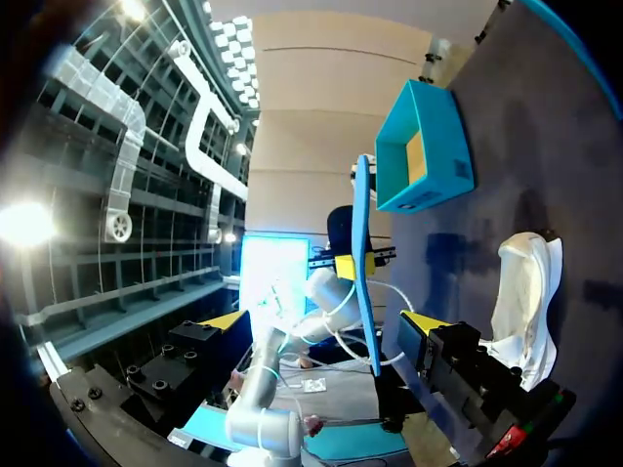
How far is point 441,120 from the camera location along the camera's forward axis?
36.4cm

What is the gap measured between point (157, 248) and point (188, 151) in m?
2.511

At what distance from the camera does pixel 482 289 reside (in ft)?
1.012

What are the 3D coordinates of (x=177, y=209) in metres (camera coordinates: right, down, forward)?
(-3.505, -0.639, 4.516)

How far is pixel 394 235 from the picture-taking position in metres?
0.879

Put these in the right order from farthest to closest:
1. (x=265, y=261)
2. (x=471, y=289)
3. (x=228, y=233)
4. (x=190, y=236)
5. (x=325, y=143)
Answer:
(x=228, y=233) > (x=190, y=236) > (x=325, y=143) > (x=265, y=261) > (x=471, y=289)

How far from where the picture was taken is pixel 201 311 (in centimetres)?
560.2

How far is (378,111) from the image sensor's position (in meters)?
2.071

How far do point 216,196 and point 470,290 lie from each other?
608.6 cm

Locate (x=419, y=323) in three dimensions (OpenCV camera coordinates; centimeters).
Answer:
(5.5, 4.6, 8.7)

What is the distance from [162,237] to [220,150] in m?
3.125

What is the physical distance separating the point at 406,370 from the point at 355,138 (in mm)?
2176

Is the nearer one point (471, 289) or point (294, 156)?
point (471, 289)

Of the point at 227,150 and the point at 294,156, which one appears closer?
the point at 294,156

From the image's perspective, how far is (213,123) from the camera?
5.078 metres

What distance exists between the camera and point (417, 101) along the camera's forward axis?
36.9cm

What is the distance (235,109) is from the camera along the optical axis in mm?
5292

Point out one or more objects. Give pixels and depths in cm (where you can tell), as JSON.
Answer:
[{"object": "shoe", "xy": [526, 292]}, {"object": "insole", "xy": [363, 263], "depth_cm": 19.5}]
